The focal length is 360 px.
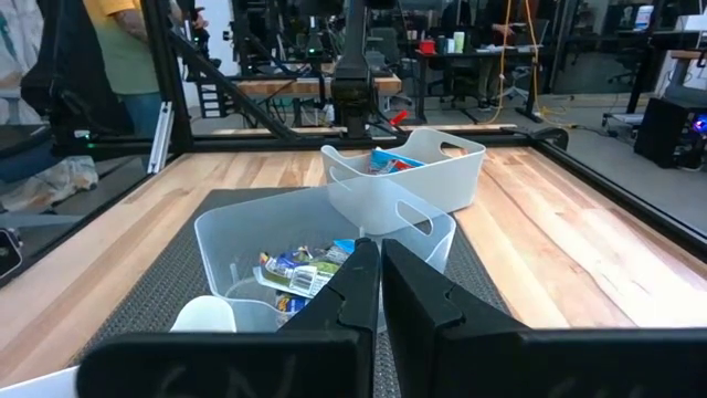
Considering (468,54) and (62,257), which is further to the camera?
(468,54)

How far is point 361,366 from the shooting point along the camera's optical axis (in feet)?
0.117

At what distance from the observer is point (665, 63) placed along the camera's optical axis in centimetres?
307.2

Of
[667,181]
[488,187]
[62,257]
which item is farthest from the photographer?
[667,181]

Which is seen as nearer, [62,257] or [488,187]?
[62,257]

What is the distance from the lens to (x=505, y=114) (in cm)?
354.9

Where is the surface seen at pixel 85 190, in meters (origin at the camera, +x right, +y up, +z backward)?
(-1.836, 0.055, -2.457)

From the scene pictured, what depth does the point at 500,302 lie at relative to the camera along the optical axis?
33.2cm

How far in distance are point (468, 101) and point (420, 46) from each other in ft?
3.523

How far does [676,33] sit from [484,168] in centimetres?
352.9

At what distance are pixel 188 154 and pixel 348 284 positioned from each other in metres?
0.780

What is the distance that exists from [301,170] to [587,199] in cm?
45.5

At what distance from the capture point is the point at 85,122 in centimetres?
76.4

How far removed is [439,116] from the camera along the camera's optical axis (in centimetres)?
326.4

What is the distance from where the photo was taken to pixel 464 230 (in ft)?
1.490

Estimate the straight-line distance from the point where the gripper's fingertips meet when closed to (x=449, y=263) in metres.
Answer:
0.300

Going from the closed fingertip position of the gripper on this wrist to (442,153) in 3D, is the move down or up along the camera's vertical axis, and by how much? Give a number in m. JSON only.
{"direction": "up", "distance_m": 0.089}

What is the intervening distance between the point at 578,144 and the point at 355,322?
356.6 cm

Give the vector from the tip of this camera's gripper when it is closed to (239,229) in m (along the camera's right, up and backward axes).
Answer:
(-0.118, -0.011, -0.234)

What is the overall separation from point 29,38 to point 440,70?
3.267m

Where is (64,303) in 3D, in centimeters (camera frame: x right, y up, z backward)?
(-27.4, -10.0, -34.0)

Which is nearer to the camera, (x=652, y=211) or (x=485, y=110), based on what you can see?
(x=652, y=211)

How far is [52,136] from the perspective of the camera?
30.01 inches

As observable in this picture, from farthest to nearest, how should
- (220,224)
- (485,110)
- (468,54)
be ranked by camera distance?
(485,110) > (468,54) > (220,224)

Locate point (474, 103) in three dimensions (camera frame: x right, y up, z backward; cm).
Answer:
(125.0, 97.9, -370.3)

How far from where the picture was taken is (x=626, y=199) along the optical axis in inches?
19.45

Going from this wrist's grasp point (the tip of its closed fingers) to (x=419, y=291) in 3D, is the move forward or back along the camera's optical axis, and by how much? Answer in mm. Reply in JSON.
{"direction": "back", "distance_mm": 36}
